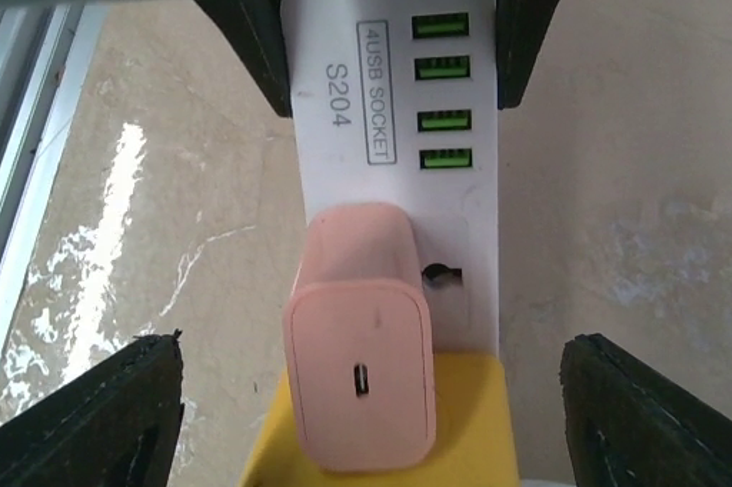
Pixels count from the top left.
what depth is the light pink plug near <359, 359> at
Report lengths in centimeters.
11 cm.
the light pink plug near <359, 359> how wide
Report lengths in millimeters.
27 mm.
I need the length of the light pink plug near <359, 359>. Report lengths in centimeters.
6 cm.
